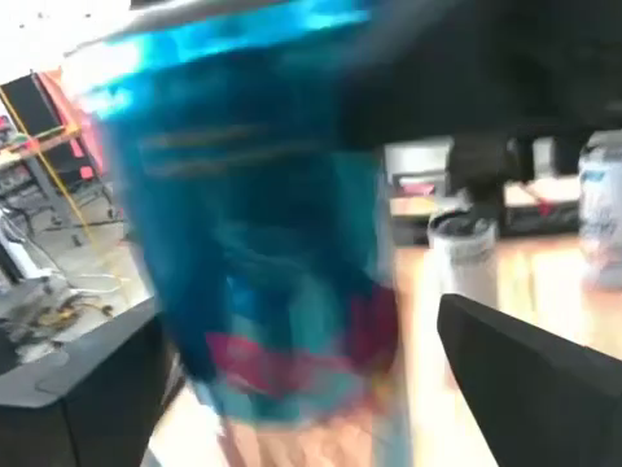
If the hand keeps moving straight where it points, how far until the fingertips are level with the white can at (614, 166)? About 31.0cm
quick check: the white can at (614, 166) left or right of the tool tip Right
